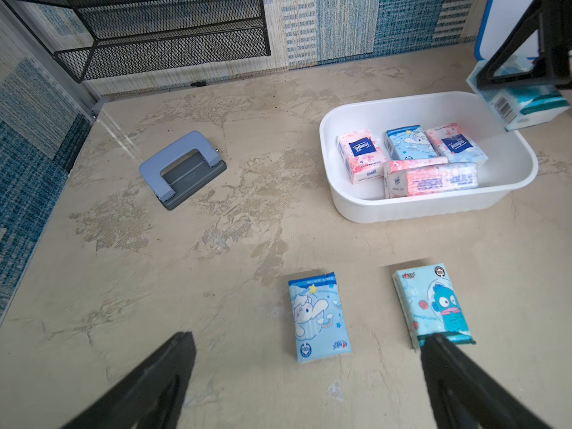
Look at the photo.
(1) Seen from the camera, in which direction would pushing the grey-blue plastic hole punch sideways never bring it nearer to the tissue pack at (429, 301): left or right?
Solution: left
(2) If paper is unrolled rightward across the image from beyond both, which of the grey-blue plastic hole punch or the tissue pack vanishes under it second?
Solution: the tissue pack
(3) Starting a slow downward pan at the top of the picture, which would a viewer see before the other: the tissue pack or the grey-blue plastic hole punch?
Solution: the grey-blue plastic hole punch
